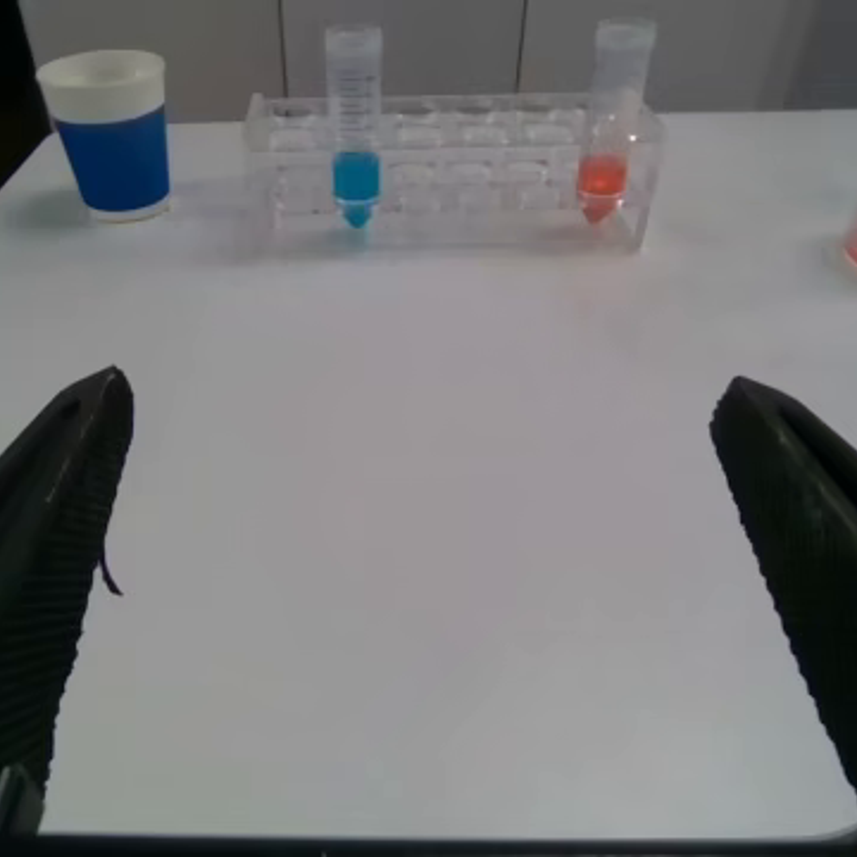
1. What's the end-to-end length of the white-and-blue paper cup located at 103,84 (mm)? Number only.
109
